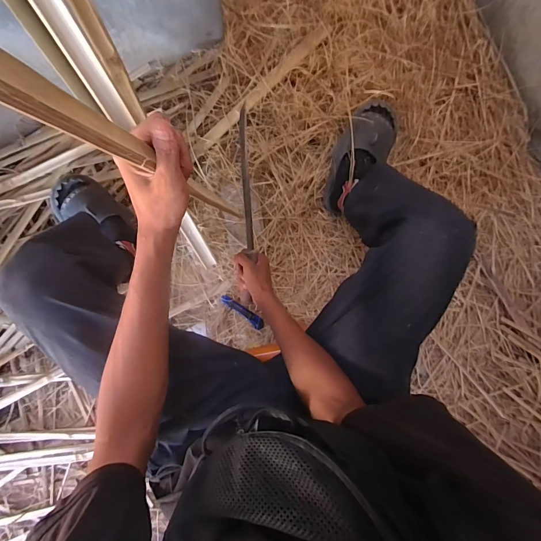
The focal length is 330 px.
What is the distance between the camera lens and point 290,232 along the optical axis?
0.909m

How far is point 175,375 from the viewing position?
1.789 ft

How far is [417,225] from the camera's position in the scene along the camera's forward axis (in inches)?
16.74

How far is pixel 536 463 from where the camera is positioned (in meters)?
0.948

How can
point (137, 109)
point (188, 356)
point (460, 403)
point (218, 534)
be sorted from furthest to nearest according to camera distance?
point (460, 403) > point (137, 109) > point (188, 356) > point (218, 534)

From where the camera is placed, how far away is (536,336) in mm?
951

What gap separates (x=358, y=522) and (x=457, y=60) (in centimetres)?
112.4

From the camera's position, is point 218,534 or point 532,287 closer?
point 218,534

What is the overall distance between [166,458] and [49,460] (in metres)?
0.593

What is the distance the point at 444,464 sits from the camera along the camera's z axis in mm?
279

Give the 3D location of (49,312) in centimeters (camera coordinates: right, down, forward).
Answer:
(-27.6, 5.3, 41.2)

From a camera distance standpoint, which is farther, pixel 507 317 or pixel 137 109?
pixel 507 317

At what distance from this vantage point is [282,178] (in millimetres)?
919

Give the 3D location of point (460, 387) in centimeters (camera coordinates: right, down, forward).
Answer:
(54.1, 33.4, 94.0)

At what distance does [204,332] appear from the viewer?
92.8cm

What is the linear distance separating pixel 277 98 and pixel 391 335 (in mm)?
708

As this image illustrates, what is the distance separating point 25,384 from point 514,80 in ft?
5.164

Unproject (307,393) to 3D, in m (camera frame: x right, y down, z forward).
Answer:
(0.058, 0.195, 0.522)

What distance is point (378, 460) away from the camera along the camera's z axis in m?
0.309

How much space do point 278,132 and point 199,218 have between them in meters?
0.324

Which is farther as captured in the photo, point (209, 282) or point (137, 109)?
point (209, 282)

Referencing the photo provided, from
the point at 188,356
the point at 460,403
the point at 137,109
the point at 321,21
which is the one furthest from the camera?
the point at 460,403

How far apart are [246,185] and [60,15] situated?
0.368 meters
